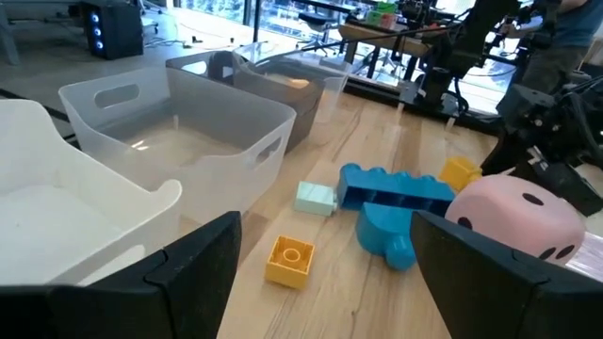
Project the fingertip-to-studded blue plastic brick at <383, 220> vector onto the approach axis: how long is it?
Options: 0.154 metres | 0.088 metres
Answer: 0.154 metres
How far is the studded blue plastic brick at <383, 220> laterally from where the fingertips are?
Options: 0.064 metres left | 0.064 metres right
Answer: 0.064 metres right
